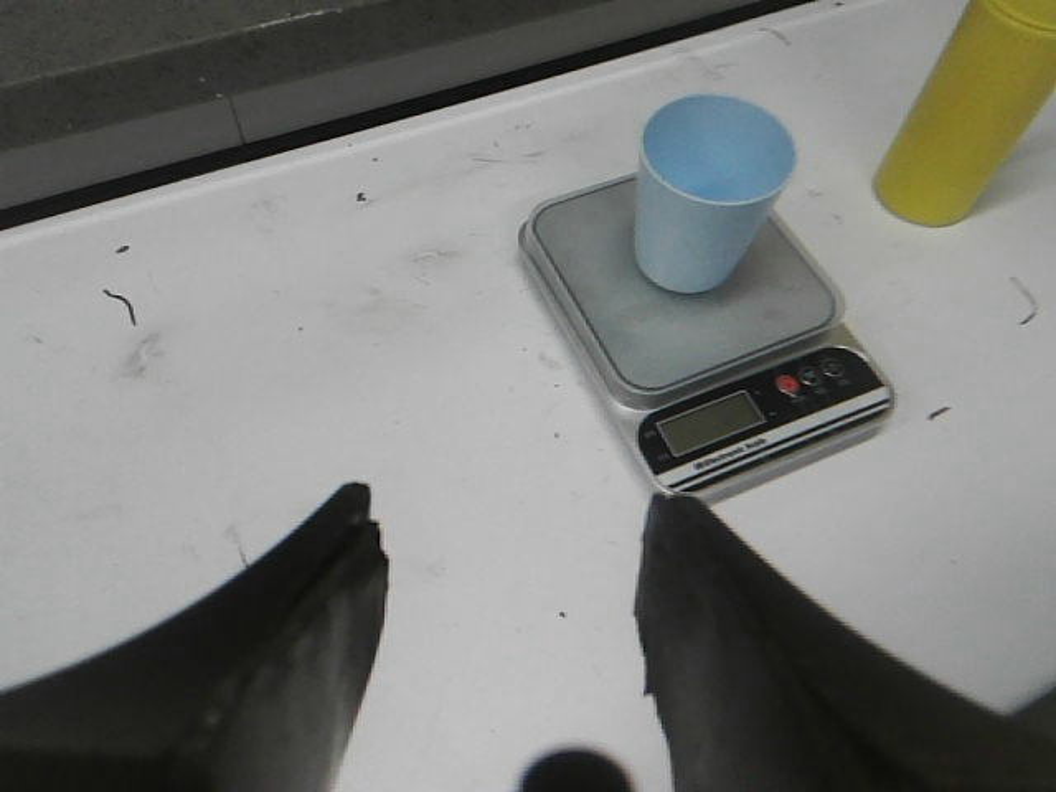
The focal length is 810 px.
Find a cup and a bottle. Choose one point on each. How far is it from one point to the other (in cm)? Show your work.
Cup: at (716, 157), depth ≈ 42.5 cm
Bottle: at (992, 81), depth ≈ 44.4 cm
Gap across the image ≈ 16.0 cm
Depth gap = 44.4 - 42.5 = 1.9 cm
Straight-line distance = √(gap across the image² + depth gap²) = √(16.0² + 1.9²) = 16.1 cm
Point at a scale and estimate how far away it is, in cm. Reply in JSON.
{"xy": [735, 383], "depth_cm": 43.4}
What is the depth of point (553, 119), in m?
0.578
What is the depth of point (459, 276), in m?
0.496
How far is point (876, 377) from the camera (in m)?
0.439
